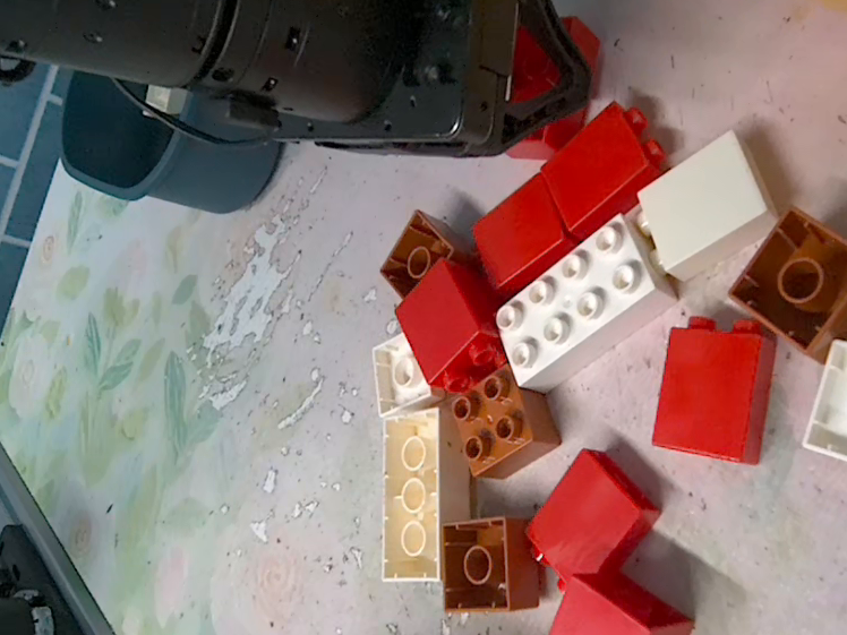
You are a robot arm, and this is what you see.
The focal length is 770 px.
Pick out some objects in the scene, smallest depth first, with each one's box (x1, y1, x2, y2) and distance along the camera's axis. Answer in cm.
- white toy brick: [639, 131, 778, 284], 26.0 cm
- white toy brick: [497, 215, 676, 391], 27.6 cm
- brown toy brick: [442, 517, 541, 612], 29.5 cm
- brown toy brick: [450, 367, 559, 479], 29.7 cm
- white toy brick: [382, 406, 473, 583], 31.4 cm
- brown toy brick: [380, 212, 477, 299], 33.3 cm
- white toy brick: [373, 334, 437, 420], 34.7 cm

